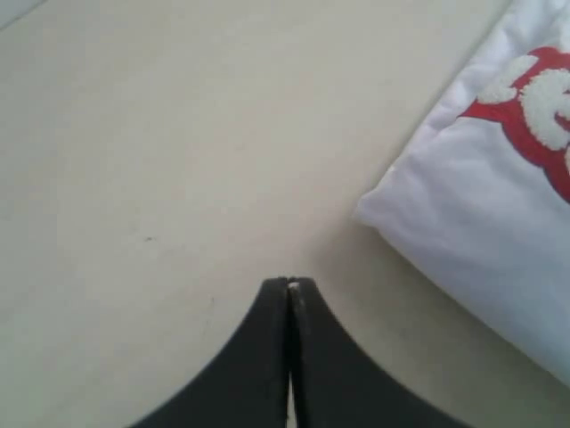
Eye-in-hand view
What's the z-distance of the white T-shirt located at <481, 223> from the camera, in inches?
8.3 in.
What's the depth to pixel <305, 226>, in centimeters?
28.0 cm.
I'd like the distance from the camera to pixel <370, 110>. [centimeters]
29.9 cm.
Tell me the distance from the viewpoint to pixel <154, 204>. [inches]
11.7 in.
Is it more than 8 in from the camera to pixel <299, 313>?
No.
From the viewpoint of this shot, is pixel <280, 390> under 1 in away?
No.
